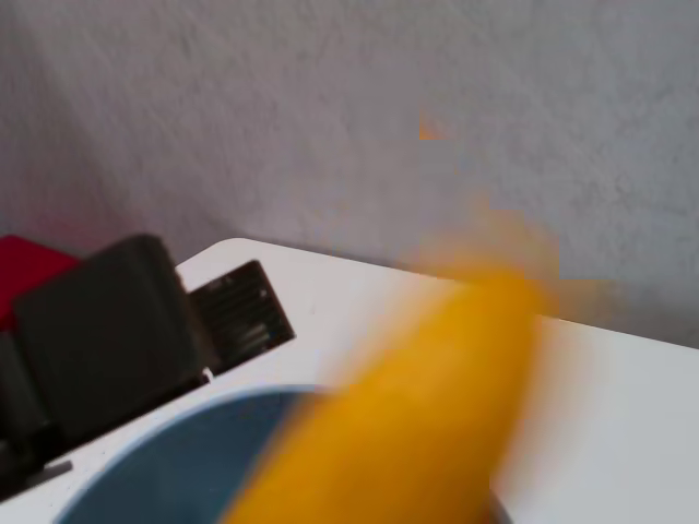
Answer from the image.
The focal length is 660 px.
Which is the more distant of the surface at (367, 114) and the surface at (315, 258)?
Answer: Ranking the surface at (367, 114) and the surface at (315, 258) by depth, the farther comes out as the surface at (315, 258).
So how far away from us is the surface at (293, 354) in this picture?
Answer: The surface at (293, 354) appears at a camera distance of 0.592m.
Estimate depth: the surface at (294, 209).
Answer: The camera is separated from the surface at (294, 209) by 0.763m.
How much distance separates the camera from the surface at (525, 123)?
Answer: From where the picture was taken, the surface at (525, 123) is about 0.537m away.
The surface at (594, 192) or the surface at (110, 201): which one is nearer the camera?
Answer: Weighing the surface at (594, 192) against the surface at (110, 201) for camera distance, the nearer is the surface at (594, 192).
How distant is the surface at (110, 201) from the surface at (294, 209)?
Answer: From the surface at (294, 209) to the surface at (110, 201) it is 0.388m.
